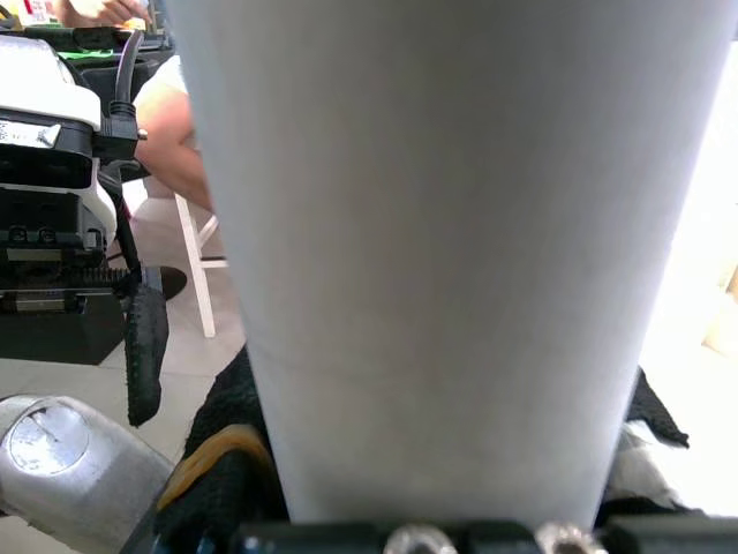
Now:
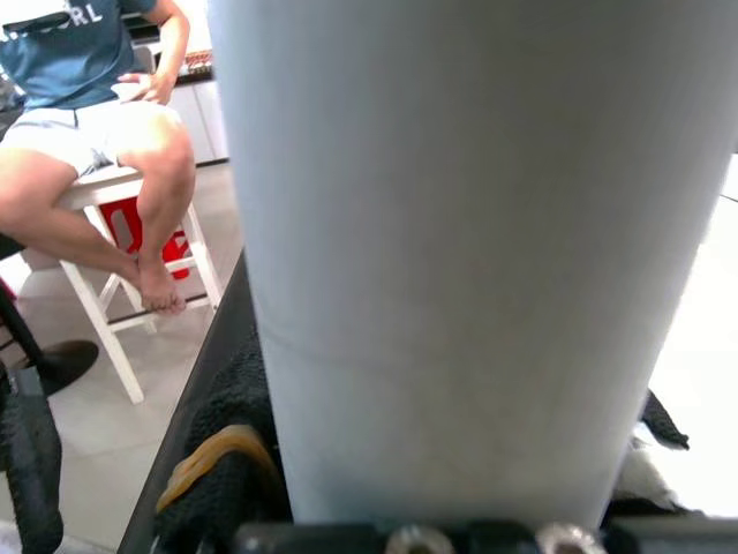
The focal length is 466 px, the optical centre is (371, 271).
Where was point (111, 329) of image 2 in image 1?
[202, 265]
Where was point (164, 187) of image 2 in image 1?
hidden
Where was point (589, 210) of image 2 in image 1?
out of view
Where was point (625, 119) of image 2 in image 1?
out of view
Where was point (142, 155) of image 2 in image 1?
hidden
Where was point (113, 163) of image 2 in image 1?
hidden
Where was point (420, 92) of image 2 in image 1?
out of view
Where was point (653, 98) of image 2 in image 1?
out of view
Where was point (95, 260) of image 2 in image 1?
[204, 199]
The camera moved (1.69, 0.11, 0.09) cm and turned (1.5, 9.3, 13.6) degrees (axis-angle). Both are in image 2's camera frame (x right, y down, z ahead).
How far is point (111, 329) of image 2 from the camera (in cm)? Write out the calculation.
Match in image 1: (202, 265)
Lens distortion: small
Corrected for the turn = (202, 265) rotated by (-1.5, -9.3, -13.6) degrees = (116, 330)
Disparity in x = 116 - 111 = 5 px, too small to triangulate
Depth by eye: about 124.0 cm
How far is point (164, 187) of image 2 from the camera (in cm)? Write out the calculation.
Match in image 1: hidden, so can't triangulate
Depth by eye: about 101.1 cm
